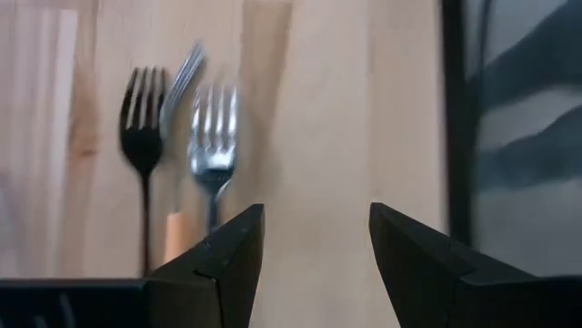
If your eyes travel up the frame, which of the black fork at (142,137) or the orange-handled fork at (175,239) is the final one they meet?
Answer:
The black fork.
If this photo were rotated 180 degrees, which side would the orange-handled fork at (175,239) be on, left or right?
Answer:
Right.
